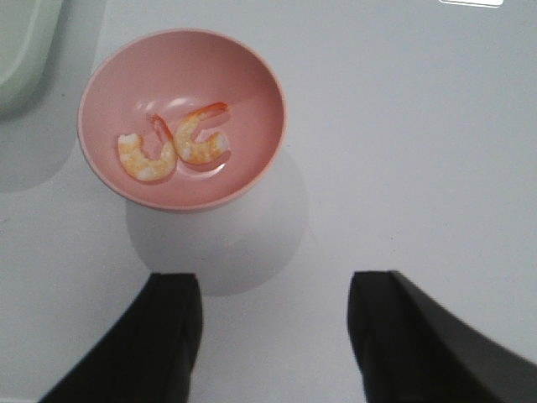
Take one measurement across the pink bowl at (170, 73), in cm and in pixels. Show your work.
True size: about 13.2 cm
Edge pixels: (78, 120), (285, 120)
Size in pixels = 285 - 78 = 207 px
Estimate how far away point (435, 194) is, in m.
0.328
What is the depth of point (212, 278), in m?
0.297
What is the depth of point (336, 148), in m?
0.336
